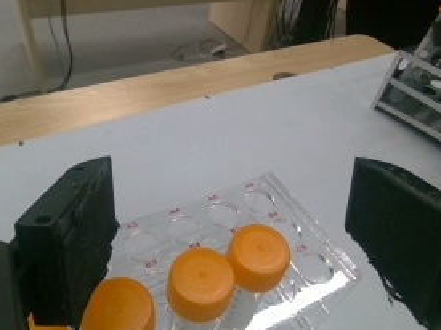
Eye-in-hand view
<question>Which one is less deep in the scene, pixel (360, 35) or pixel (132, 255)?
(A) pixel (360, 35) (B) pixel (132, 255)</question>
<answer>(B)</answer>
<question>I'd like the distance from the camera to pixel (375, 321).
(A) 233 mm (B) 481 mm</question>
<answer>(A)</answer>
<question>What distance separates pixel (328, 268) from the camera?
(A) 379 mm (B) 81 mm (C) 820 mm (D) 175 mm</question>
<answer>(D)</answer>
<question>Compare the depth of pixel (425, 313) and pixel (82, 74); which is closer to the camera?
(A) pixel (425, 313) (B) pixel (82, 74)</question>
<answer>(A)</answer>
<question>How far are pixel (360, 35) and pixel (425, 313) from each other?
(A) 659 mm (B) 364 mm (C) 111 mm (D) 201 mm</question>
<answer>(A)</answer>
